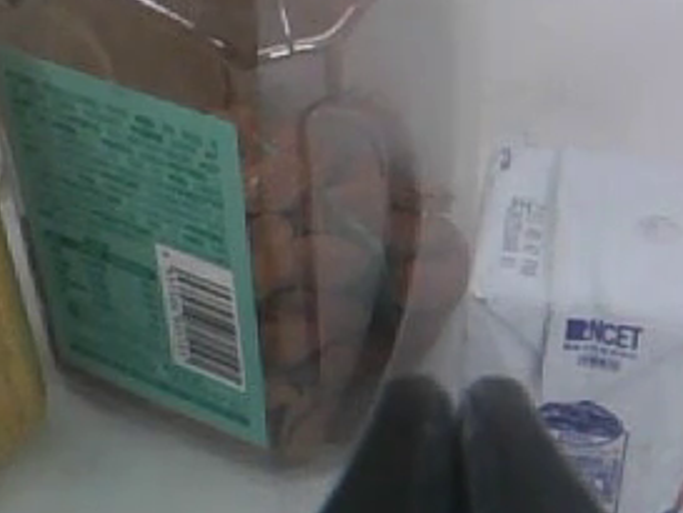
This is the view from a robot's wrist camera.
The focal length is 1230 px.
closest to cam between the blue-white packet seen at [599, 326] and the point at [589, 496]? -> The point at [589, 496]
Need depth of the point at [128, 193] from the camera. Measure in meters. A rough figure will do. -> About 0.28 m
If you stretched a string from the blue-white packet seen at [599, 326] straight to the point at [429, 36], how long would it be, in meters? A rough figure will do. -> About 0.09 m
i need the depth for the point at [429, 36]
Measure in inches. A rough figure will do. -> About 11 in
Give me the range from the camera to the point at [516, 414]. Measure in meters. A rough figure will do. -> About 0.11 m
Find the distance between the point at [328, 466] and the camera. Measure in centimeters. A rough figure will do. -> About 32 cm
